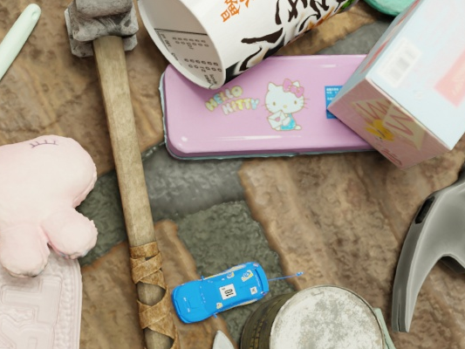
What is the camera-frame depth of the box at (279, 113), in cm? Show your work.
Edges: (161, 76), (361, 61)
Actual size across the view ≈ 15.7 cm
Apparent size = √((361 − 161)² + (76 − 61)²) = 201 px
Focal length ≈ 800 px
Depth = focal length × actual size ÷ apparent size = 800 × 15.7 ÷ 201 = 62.5 cm
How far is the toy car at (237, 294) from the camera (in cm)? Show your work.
Edges: (178, 317), (302, 273)
Actual size across the view ≈ 10.0 cm
Apparent size = √((302 − 178)² + (317 − 273)²) = 132 px
Depth = focal length × actual size ÷ apparent size = 800 × 10.0 ÷ 132 = 60.6 cm
